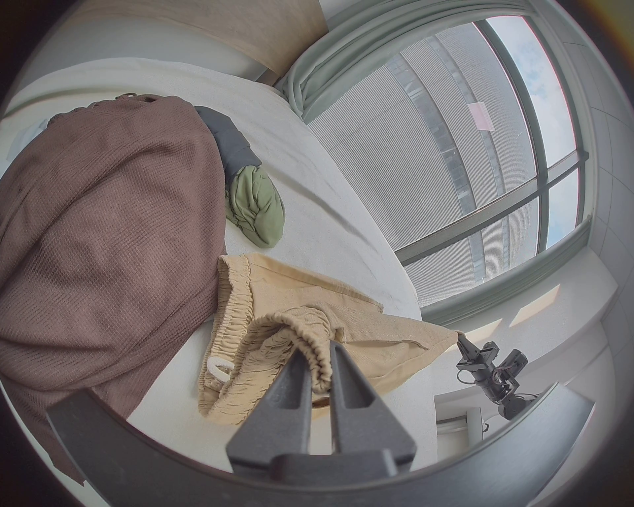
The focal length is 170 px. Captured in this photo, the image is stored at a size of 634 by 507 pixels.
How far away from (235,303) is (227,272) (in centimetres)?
3.2

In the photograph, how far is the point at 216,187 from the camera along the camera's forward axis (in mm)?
174

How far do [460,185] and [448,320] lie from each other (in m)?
1.445

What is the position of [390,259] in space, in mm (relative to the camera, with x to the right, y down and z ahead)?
(452, 40, 1006)

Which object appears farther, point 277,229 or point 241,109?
point 241,109

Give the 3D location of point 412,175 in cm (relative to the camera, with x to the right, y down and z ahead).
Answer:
(67.4, -55.1, 104.8)

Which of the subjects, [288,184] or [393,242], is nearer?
[288,184]

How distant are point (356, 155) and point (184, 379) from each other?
4.181ft

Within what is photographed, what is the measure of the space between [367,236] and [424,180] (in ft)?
2.493

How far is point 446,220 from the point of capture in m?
1.194

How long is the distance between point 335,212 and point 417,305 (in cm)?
117.1

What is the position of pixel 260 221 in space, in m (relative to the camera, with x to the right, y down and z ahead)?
(-0.080, -0.045, 0.234)

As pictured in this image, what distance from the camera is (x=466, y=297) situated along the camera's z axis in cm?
137.2

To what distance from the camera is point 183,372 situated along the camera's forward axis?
0.109 m

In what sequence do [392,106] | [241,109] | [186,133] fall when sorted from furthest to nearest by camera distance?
[392,106] → [241,109] → [186,133]

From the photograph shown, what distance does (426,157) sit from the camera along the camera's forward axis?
0.949 meters

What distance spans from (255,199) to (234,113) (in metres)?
0.301

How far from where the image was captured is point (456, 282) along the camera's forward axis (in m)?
1.418

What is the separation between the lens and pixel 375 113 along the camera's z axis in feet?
2.802

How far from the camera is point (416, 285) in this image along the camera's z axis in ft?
4.977

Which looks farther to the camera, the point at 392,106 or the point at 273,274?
the point at 392,106

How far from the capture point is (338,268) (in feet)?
1.353

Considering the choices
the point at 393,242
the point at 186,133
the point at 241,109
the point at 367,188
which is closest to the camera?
the point at 186,133
